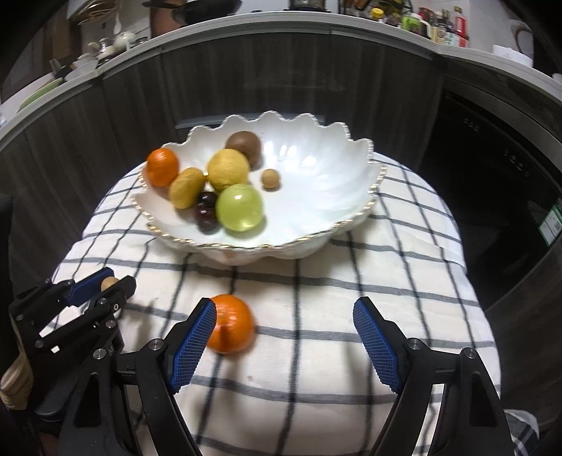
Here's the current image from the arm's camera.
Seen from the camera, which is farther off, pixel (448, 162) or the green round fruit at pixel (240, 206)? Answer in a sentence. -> I'd go with pixel (448, 162).
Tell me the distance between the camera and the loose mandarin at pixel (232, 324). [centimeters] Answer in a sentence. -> That's 13.8 centimeters.
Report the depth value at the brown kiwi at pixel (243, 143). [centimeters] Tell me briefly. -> Estimated at 27.7 centimeters.
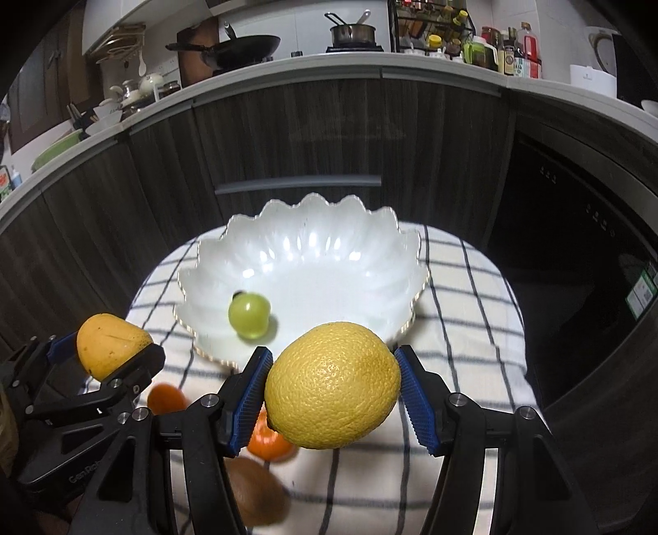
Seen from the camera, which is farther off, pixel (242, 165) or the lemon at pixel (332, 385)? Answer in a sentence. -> I'd go with pixel (242, 165).
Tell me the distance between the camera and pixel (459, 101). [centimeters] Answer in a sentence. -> That's 50.8 centimeters.
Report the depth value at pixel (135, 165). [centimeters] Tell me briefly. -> Estimated at 72.9 centimeters.
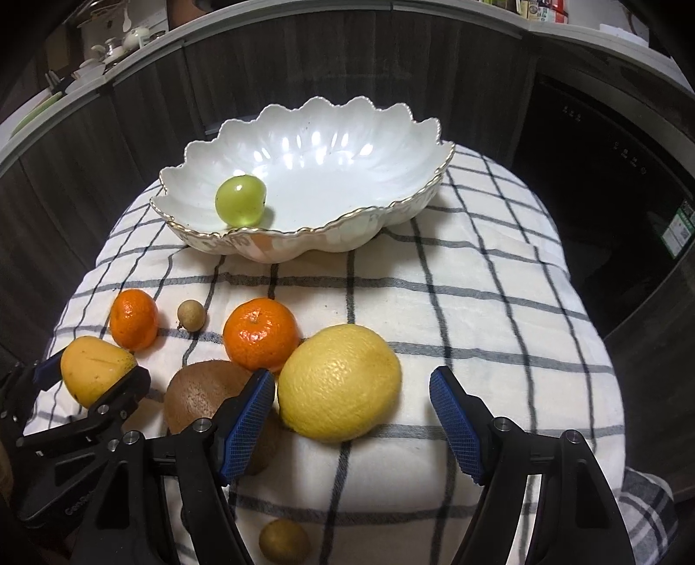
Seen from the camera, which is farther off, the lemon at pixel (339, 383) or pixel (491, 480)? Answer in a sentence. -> I'd go with the lemon at pixel (339, 383).
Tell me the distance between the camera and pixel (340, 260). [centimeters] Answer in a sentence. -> That's 20.9 centimeters.
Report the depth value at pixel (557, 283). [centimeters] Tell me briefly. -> Estimated at 19.1 centimeters.
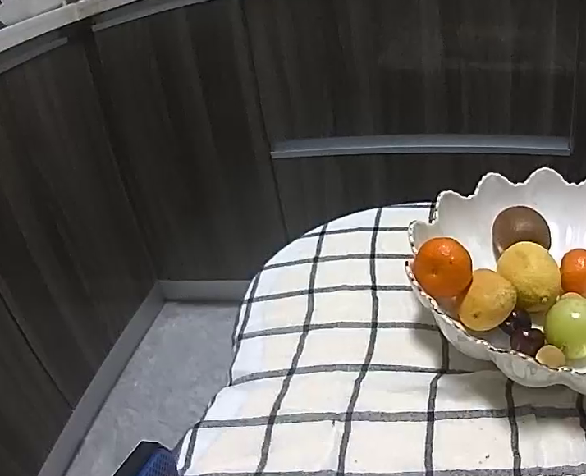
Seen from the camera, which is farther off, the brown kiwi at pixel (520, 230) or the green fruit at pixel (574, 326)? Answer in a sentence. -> I'd go with the brown kiwi.
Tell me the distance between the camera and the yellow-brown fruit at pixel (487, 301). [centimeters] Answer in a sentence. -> That's 35.2 centimeters.
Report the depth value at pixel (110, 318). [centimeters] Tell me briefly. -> Estimated at 112.1 centimeters.
